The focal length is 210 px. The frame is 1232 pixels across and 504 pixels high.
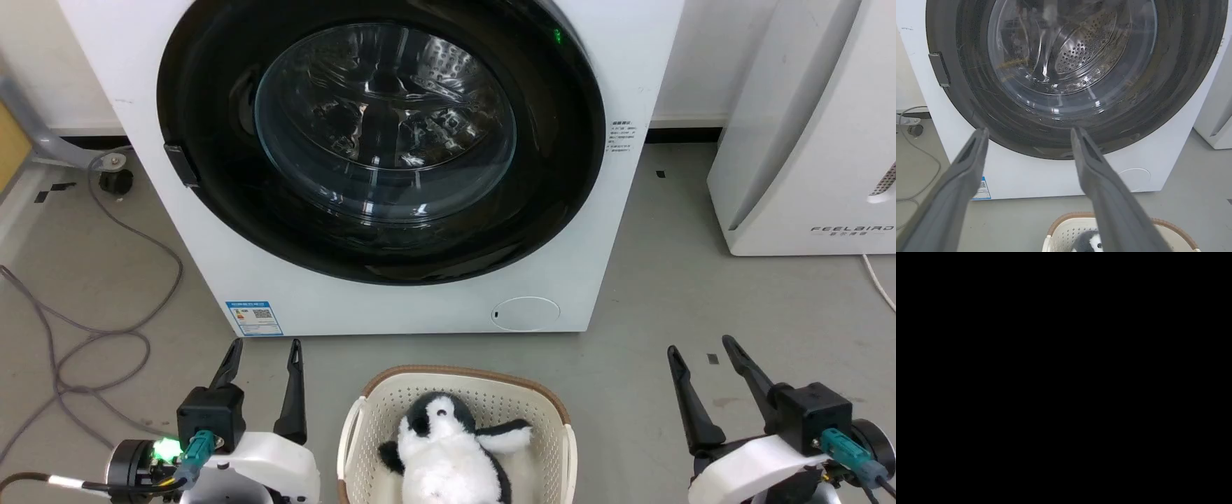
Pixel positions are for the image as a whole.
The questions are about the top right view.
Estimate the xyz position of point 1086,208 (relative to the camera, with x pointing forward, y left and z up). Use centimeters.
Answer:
(64.5, -6.4, -24.7)

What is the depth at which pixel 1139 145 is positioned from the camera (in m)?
0.55

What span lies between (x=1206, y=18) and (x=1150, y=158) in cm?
35.1

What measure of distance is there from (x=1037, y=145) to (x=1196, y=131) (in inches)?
31.29

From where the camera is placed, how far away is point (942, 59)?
12.65 inches

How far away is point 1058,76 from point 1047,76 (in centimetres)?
2.4

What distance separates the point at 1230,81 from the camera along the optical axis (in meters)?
0.76

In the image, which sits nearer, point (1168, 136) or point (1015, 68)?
point (1015, 68)

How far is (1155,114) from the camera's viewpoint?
0.45 metres

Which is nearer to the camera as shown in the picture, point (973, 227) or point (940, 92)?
point (940, 92)

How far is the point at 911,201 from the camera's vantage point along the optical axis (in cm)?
64.2

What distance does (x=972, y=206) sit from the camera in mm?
635

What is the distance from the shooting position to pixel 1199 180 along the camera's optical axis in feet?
2.50

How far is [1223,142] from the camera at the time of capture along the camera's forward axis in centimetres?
84.8

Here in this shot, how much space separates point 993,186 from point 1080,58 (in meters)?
0.42

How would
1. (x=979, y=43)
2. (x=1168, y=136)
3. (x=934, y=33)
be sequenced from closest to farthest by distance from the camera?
1. (x=934, y=33)
2. (x=979, y=43)
3. (x=1168, y=136)

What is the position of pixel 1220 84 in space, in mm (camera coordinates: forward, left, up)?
(803, -553, 150)

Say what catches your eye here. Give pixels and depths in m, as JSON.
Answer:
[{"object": "door", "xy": [967, 88], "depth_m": 0.369}]
